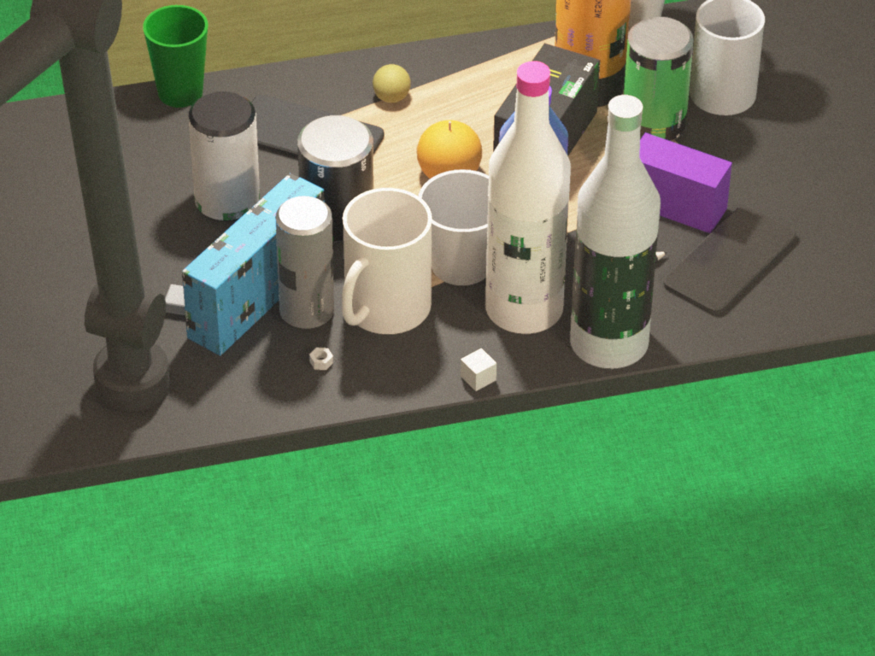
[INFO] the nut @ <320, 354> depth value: 9.2 feet.
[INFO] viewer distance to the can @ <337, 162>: 9.3 feet.
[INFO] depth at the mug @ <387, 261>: 9.1 feet.
